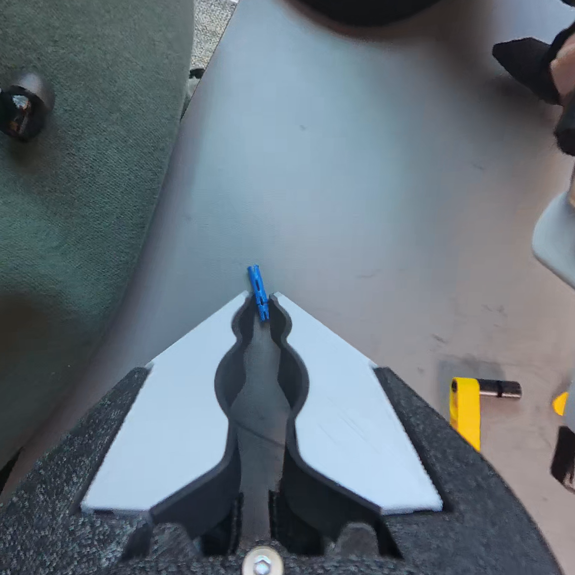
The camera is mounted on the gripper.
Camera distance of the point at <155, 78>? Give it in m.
About 0.144m
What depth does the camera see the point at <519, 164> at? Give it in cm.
About 17.4cm
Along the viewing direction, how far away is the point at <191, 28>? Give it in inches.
About 6.3in
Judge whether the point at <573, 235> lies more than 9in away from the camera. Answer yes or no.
No
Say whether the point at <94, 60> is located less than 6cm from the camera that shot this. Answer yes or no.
No
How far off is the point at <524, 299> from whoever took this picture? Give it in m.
About 0.159m
